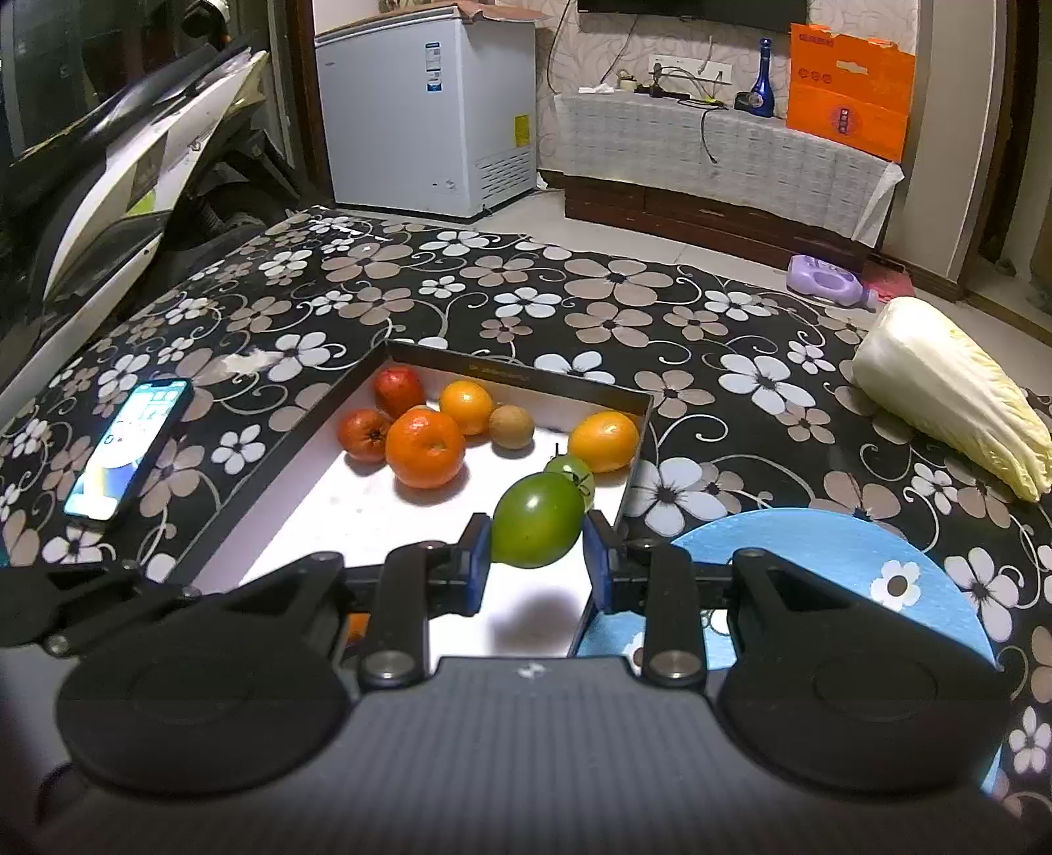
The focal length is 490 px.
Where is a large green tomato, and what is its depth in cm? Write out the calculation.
Position in the image: (536, 520)
Edge pixels: (536, 567), (540, 472)
Span in pixels = √((540 - 536)² + (567 - 472)²) = 95 px
Actual span ≈ 2.8 cm
Depth = focal length · actual span / span in pixels = 490 · 2.8 / 95 = 14.4 cm
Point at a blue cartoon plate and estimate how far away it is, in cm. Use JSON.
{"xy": [822, 560], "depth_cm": 19.8}
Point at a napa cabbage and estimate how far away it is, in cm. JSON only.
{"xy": [954, 395], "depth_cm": 24.1}
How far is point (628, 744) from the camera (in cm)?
4.3
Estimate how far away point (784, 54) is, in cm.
129.4
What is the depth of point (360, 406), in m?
0.289
